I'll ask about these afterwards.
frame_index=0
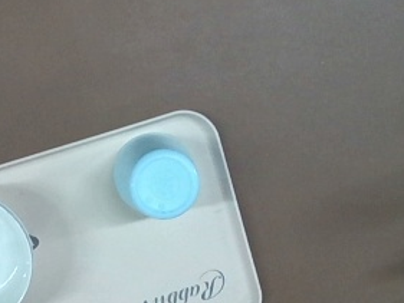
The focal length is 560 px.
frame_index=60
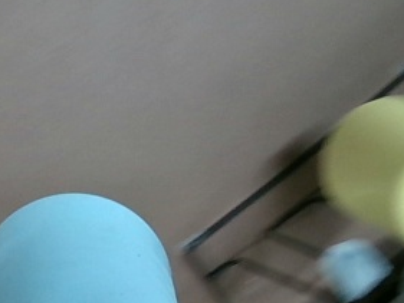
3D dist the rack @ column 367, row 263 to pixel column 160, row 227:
14 cm
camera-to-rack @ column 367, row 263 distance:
35 cm
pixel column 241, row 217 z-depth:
41 cm
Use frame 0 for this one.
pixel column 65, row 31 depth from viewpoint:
50 cm
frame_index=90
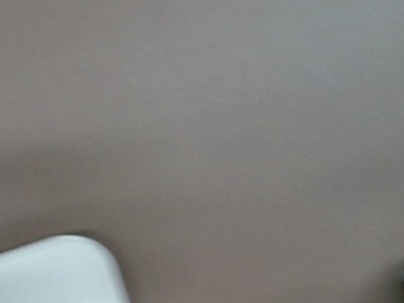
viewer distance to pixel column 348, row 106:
45 cm
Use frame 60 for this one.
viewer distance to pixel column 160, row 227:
39 cm
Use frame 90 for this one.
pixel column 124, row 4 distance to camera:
41 cm
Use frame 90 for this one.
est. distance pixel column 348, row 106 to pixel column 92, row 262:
23 cm
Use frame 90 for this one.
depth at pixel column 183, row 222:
43 cm
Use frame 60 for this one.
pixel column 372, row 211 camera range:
31 cm
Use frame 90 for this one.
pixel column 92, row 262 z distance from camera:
42 cm
